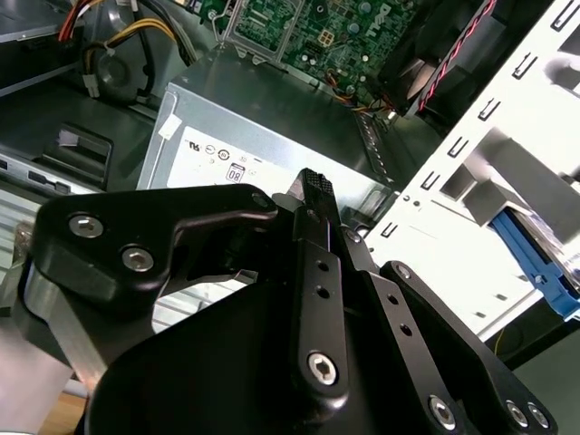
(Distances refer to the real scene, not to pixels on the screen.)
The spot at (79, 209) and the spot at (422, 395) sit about 7.8 cm from each other.
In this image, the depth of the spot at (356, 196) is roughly 21.8 cm.
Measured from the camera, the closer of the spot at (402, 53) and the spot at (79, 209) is the spot at (79, 209).
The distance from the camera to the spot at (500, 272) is 45.5 cm.
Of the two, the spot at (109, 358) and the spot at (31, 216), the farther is the spot at (31, 216).
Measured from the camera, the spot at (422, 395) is 6.5 cm away.
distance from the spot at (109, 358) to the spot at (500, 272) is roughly 49.9 cm
